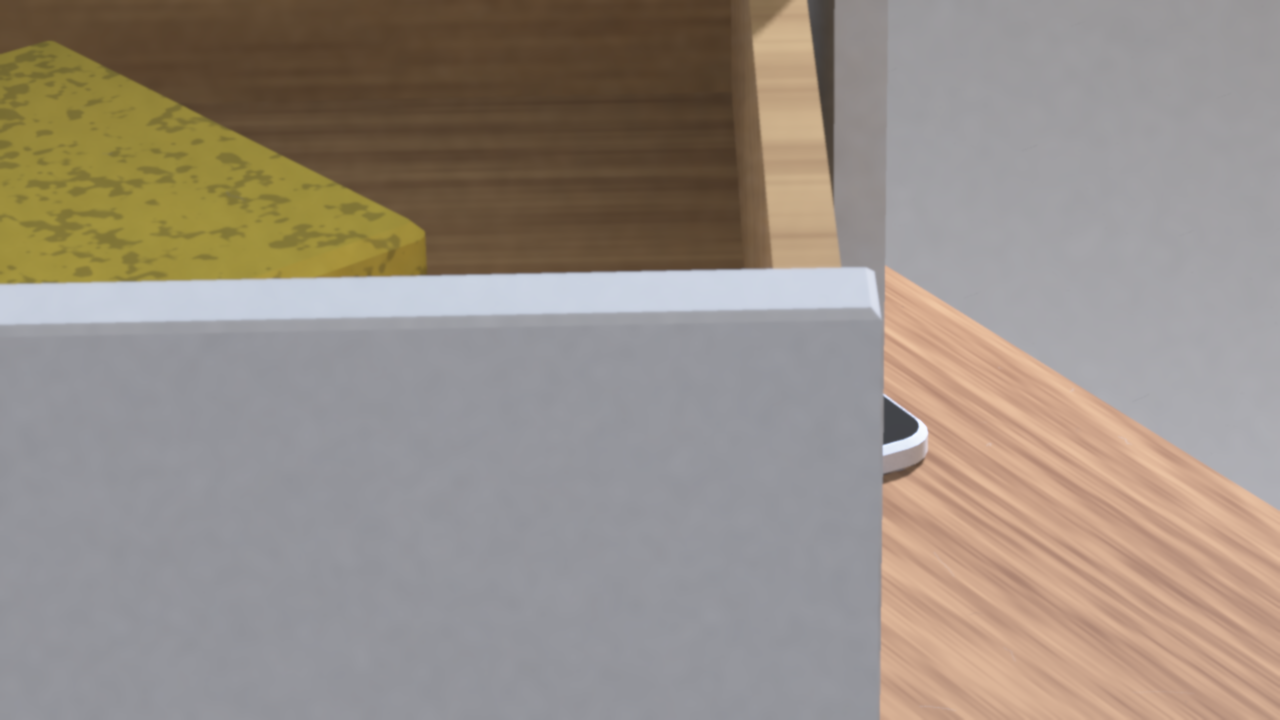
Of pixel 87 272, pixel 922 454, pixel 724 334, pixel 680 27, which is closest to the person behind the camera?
pixel 724 334

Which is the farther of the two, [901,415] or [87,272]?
[901,415]

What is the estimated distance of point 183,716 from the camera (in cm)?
39.8

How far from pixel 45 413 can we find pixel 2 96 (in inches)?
6.63

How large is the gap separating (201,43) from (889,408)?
0.312 meters

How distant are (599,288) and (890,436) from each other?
498 mm

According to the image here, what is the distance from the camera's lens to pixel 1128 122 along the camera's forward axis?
2.836 metres

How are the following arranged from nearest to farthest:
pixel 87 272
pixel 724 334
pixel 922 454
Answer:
pixel 724 334 → pixel 87 272 → pixel 922 454

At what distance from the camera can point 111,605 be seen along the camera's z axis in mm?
392

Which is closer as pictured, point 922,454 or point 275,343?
point 275,343

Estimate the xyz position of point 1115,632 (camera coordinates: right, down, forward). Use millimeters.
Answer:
(107, 62, 805)

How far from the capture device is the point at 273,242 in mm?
490

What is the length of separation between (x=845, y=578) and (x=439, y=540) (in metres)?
0.045

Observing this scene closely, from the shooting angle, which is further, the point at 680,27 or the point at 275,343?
the point at 680,27

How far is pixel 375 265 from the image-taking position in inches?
19.32

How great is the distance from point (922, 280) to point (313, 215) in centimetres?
209.8

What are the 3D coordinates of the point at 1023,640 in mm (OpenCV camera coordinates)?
(86, 63, 803)

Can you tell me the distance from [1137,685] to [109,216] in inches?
13.87

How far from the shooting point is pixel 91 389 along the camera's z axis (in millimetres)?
380

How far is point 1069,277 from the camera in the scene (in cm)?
258.0

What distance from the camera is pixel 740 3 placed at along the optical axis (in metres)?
0.547

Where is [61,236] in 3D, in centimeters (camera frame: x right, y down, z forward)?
(-8.0, -1.7, 49.3)

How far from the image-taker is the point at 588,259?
560mm
